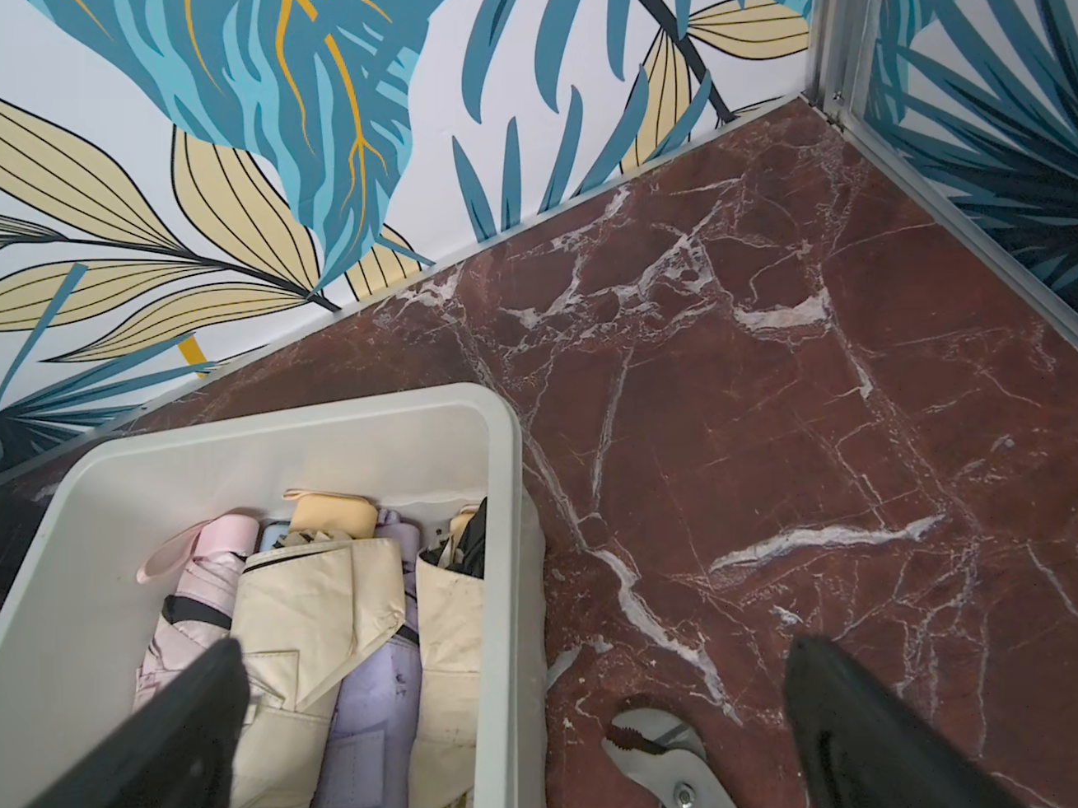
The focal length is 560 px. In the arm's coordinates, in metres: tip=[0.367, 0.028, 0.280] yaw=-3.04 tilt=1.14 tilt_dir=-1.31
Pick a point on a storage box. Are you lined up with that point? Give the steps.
Storage box: pixel (425, 450)
Going straight down, the gripper lands at: (674, 756)
Error right in the image ≈ -0.109 m
Error up in the image ≈ 0.130 m
Image right, in the arm's axes = (cos(yaw), sin(yaw)) = (cos(-3.04), sin(-3.04)) = (-0.995, -0.101)
Image up, in the arm's axes = (-sin(yaw), cos(yaw)) = (0.101, -0.995)
Move = error right · image right + error up · image up = -0.109 · (-0.995, -0.101) + 0.130 · (0.101, -0.995) = (0.122, -0.118) m
Goal = tip + move = (0.367, 0.028) + (0.122, -0.118) = (0.489, -0.090) m
Distance to move = √(0.122² + (-0.118)²) = 0.170 m
Lined up (within 0.02 m)? 0.170 ≥ 0.02, so no
